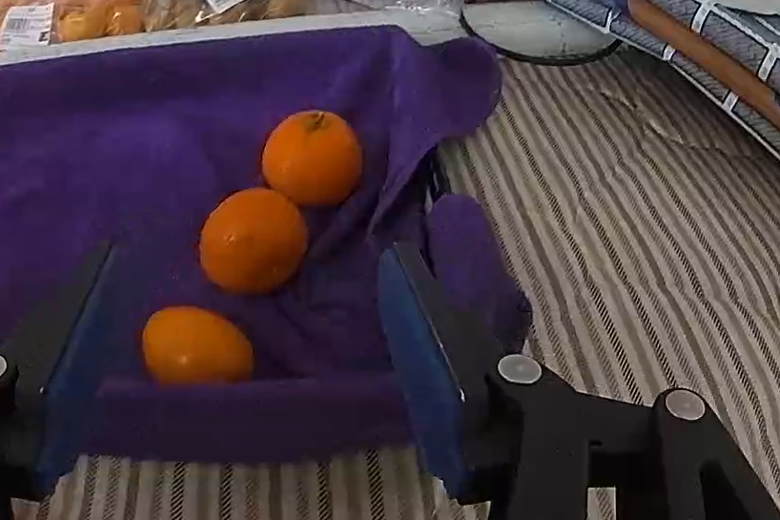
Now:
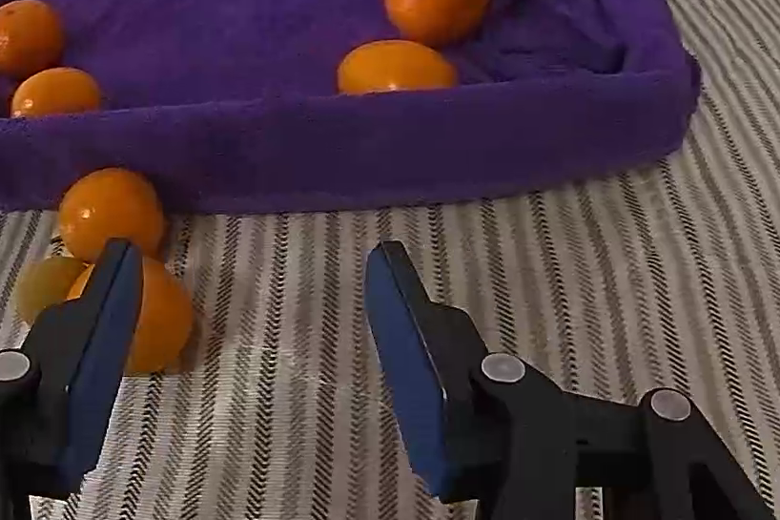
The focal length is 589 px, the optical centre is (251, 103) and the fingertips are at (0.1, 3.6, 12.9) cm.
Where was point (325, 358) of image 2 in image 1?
out of view
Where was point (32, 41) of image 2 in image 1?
out of view
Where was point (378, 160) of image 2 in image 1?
[172, 438]
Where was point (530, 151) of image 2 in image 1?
[308, 436]
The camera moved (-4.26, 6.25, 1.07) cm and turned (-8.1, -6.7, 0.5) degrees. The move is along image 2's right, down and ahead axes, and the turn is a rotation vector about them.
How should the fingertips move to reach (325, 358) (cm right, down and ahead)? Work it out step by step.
Match in image 1: out of view, so can't triangulate
Depth by eye ≈ 14.4 cm
Right of the camera ≈ 1.9 cm
Down from the camera ≈ 6.7 cm
Offset = (right, down, depth) − fingertips = (1.9, 6.7, 14.4) − (0.1, 3.6, 12.9) = (1.8, 3.1, 1.5) cm
Between the fingers? no
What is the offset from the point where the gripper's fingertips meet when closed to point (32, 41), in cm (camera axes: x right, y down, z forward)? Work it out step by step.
Match in image 1: out of view, so can't triangulate
Depth by eye ≈ 25.7 cm
Right of the camera ≈ -10.1 cm
Down from the camera ≈ -2.9 cm
Offset = (right, down, depth) − fingertips = (-10.1, -2.9, 25.7) − (0.1, 3.6, 12.9) = (-10.2, -6.5, 12.8) cm
Between the fingers? no
